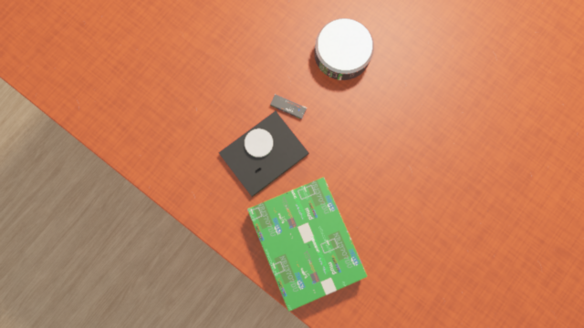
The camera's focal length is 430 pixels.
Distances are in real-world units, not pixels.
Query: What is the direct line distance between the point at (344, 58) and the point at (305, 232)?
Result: 25.0 cm
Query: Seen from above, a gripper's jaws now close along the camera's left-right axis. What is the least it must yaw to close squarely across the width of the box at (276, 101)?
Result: 68 deg
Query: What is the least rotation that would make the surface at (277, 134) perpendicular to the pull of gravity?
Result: 1 deg
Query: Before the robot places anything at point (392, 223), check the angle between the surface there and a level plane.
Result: 0 deg
